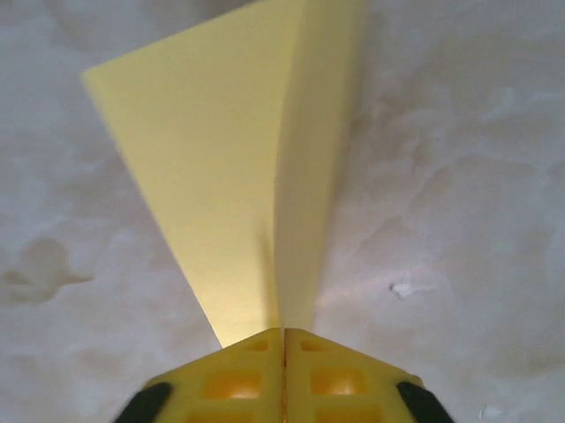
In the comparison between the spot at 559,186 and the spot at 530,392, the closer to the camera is the spot at 559,186.
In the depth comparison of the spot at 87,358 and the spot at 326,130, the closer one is the spot at 326,130.
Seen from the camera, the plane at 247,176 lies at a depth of 130 mm.
